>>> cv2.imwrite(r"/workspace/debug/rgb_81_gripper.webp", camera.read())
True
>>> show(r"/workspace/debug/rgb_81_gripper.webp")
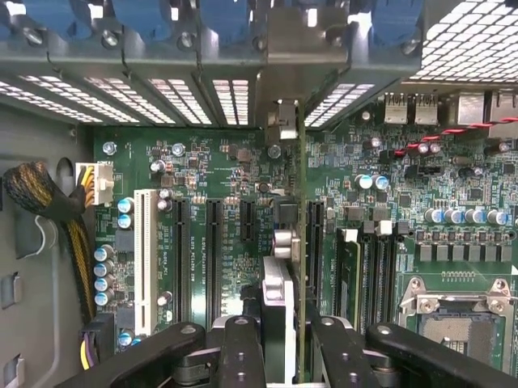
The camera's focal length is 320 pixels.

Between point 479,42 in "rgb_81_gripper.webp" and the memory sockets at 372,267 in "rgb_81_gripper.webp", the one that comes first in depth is point 479,42 in "rgb_81_gripper.webp".
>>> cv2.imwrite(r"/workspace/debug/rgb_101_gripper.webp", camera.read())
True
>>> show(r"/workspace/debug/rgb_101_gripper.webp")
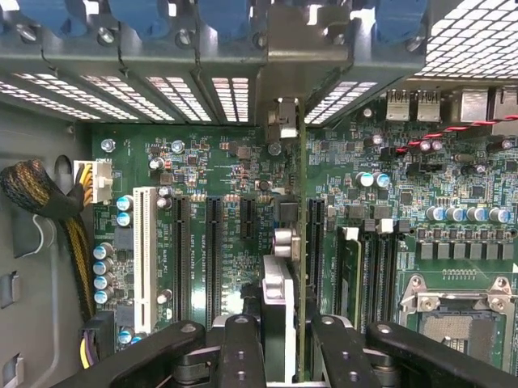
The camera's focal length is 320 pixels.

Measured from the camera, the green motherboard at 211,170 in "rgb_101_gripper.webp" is 0.195 meters away.
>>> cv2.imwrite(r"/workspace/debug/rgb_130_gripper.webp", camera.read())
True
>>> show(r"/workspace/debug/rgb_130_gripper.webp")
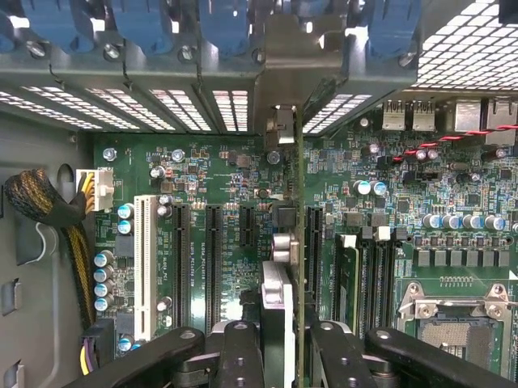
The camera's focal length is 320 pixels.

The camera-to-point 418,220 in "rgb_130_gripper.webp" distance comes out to 0.203 meters.
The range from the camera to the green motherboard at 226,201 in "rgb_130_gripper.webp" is 0.199 meters.
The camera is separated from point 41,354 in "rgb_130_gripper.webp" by 0.161 meters.
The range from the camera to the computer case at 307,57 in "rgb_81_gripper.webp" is 0.085 meters.
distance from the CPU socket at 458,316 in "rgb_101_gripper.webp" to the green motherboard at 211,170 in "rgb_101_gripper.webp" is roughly 0.183 meters
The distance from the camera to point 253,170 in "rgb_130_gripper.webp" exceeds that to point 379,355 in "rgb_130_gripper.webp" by 0.102 meters.
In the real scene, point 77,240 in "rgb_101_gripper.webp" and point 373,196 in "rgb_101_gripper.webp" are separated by 0.177 meters, point to point.
